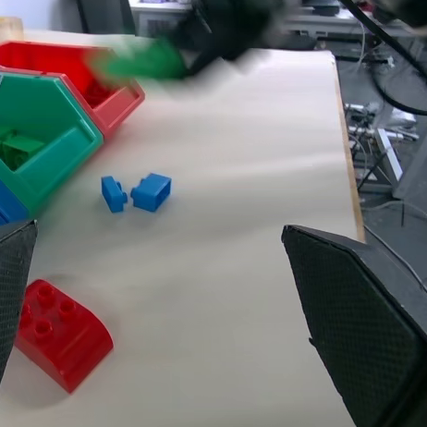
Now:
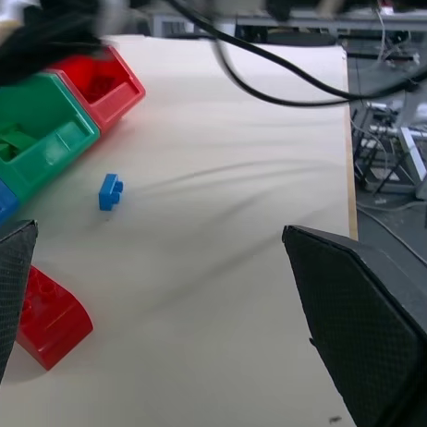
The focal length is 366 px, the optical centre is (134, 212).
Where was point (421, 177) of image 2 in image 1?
[398, 177]
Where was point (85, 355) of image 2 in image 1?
[107, 375]
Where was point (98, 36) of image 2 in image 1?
moved
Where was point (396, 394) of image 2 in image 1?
on the gripper
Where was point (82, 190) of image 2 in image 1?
[86, 198]
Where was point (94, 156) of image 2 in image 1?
[95, 162]
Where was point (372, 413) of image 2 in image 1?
on the gripper
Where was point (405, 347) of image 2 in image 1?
on the gripper
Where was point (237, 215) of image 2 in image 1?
[247, 224]
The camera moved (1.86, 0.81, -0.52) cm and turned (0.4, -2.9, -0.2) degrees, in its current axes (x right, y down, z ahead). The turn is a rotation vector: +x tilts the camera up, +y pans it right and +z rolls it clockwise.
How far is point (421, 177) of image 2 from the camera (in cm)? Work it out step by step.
In image 1: (398, 177)
Lens distortion: too large to triangulate
Depth ≈ 135.3 cm
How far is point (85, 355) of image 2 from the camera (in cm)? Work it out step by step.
In image 1: (107, 375)
Lens distortion: small
With the camera's turn undone = (107, 375) rotated by (-0.4, 2.9, 0.2) degrees = (125, 378)
Disparity in x = 125 - 85 = 40 px
Pixels from centre = 125 - 134 = -9 px
Depth = (focal length · move right - pixels from centre · move ahead) / disparity = (366 · 1.86 - (-9) · (-0.52)) / 40 = (680.76 - 4.68) / 40 = 676.08 / 40 = 16.9 cm
